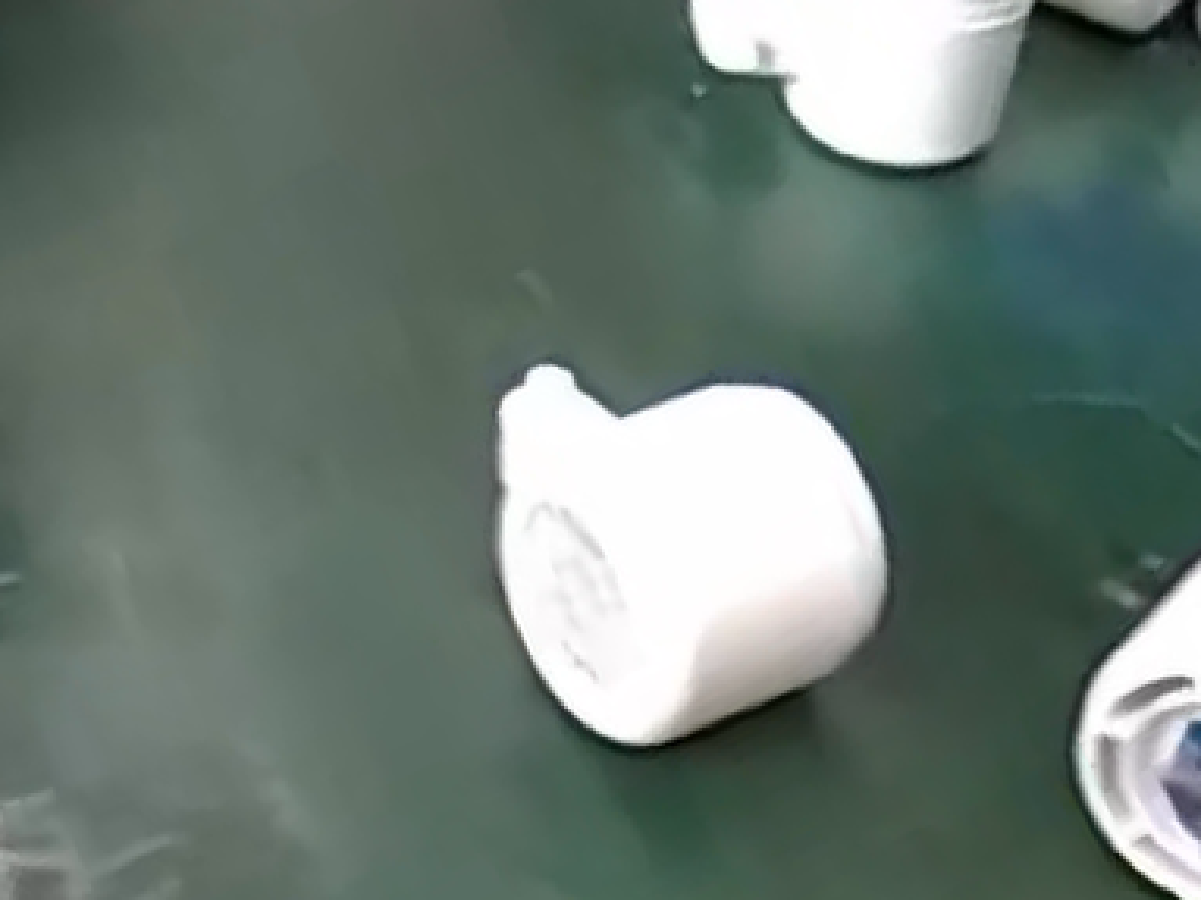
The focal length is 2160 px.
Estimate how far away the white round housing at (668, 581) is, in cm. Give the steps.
Edges: (495, 558), (887, 558)
True size ~ 7.6 cm
Apparent size = 887 - 495 = 392 px
Depth = focal length * true size / apparent size = 2160 * 7.6 / 392 = 41.9 cm
